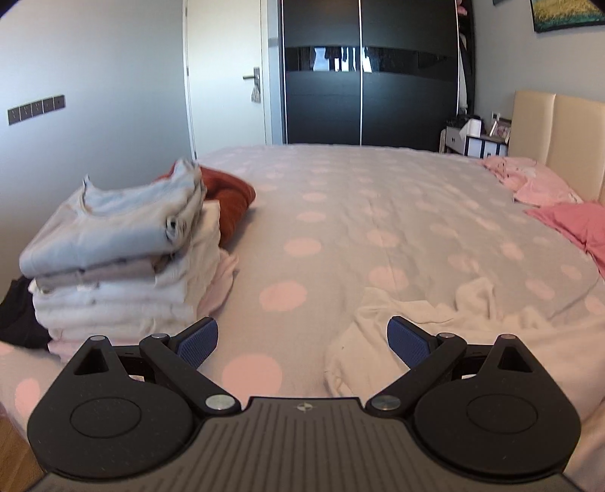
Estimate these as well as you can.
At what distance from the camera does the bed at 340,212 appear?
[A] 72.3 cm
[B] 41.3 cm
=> [A]
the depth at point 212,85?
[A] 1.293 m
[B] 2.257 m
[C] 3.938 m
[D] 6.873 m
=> [B]
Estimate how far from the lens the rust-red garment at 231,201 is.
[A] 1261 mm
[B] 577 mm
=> [B]
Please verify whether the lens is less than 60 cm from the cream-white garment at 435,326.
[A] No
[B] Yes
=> [B]
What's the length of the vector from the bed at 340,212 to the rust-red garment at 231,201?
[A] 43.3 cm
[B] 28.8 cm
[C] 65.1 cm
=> [B]
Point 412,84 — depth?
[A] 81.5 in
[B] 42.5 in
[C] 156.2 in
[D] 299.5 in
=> [A]
